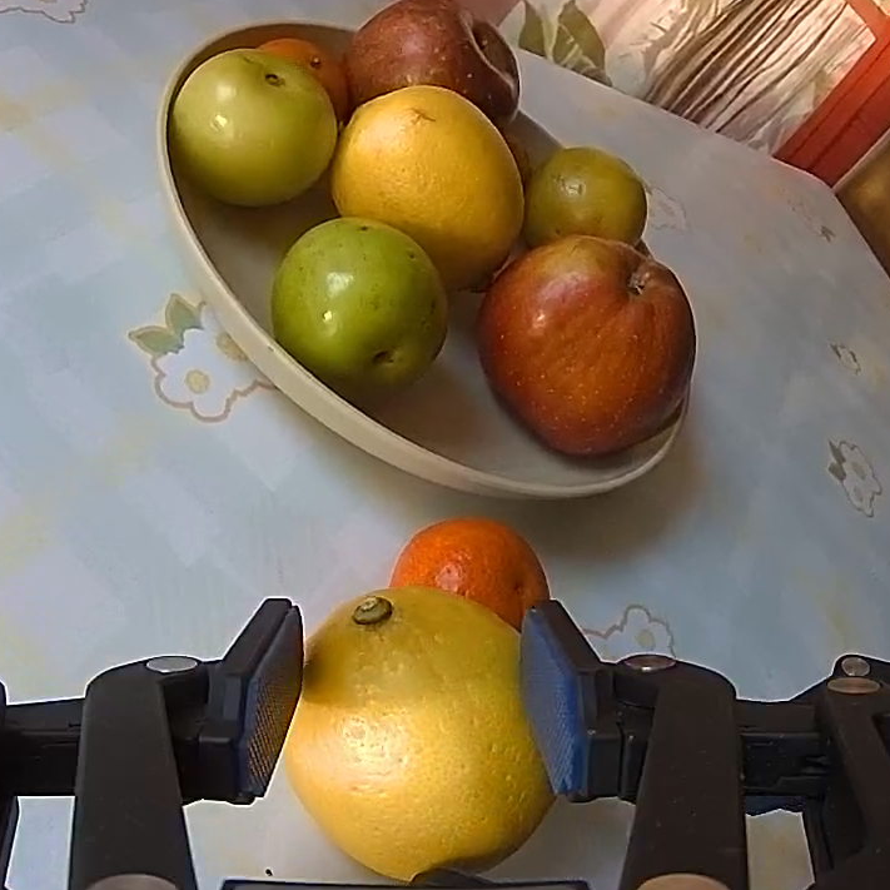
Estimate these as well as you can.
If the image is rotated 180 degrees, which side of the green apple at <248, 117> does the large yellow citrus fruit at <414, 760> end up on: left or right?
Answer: Left.
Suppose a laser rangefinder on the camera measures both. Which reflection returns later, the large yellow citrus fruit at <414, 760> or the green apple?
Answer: The green apple.
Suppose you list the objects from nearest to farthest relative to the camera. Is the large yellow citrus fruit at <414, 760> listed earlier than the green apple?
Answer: Yes.
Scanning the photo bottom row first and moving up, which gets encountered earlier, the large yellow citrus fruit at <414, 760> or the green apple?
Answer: The large yellow citrus fruit.
